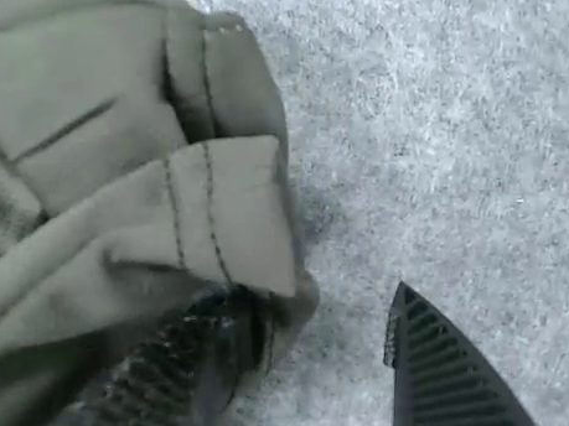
**Question:** From this vantage point, how far off is the spot at pixel (291, 32), in millimeters?
**Answer:** 156

**Question:** Judging by depth only, is the spot at pixel (492, 400) nearer to the viewer than the spot at pixel (533, 159)? True or false?
**Answer:** true

**Question:** Give the 3D distance separating the spot at pixel (533, 159) and the spot at pixel (262, 352). Give it in millimeters.
**Answer:** 96

**Question:** I want to know how far the spot at pixel (381, 316) is from the spot at pixel (492, 400). Give it in millimeters.
**Answer:** 59

**Question:** depth of the spot at pixel (560, 223)
Give it in millimeters.
**Answer:** 163

